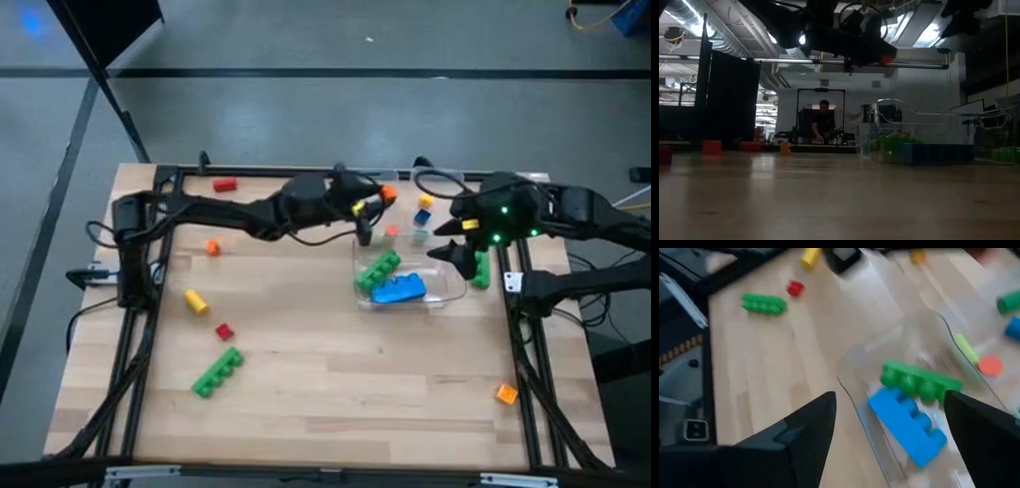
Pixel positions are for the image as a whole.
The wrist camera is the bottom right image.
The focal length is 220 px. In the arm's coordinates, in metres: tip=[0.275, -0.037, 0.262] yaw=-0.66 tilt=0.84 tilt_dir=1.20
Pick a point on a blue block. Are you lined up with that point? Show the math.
Blue block: at (908, 419)
Where the gripper would land if lowered straight down: (926, 446)
Offset right in the picture ~ -0.023 m
Offset up in the picture ~ 0.041 m
Picture right, in the arm's axes = (cos(yaw), sin(yaw)) = (cos(-0.66), sin(-0.66)) = (0.790, -0.613)
Picture up, in the arm's axes = (-sin(yaw), cos(yaw)) = (0.613, 0.790)
Move = offset right * picture right + offset up * picture up = -0.023 * (0.790, -0.613) + 0.041 * (0.613, 0.790) = (0.007, 0.046) m
Goal = tip + move = (0.275, -0.037) + (0.007, 0.046) = (0.282, 0.009) m
Length of the move = sqrt(0.007**2 + 0.046**2) = 0.047 m
Lined up (within 0.02 m)? 0.047 >= 0.02, so no
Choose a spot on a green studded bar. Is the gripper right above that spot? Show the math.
Green studded bar: at (921, 380)
Where the gripper would land if lowered straight down: (926, 446)
Offset right in the picture ~ 0.002 m
Offset up in the picture ~ 0.097 m
Picture right, in the arm's axes = (cos(yaw), sin(yaw)) = (cos(-0.66), sin(-0.66)) = (0.790, -0.613)
Picture up, in the arm's axes = (-sin(yaw), cos(yaw)) = (0.613, 0.790)
Move = offset right * picture right + offset up * picture up = 0.002 * (0.790, -0.613) + 0.097 * (0.613, 0.790) = (0.061, 0.075) m
Goal = tip + move = (0.275, -0.037) + (0.061, 0.075) = (0.336, 0.038) m
Length of the move = sqrt(0.061**2 + 0.075**2) = 0.097 m
Lined up (within 0.02 m)? 0.097 >= 0.02, so no
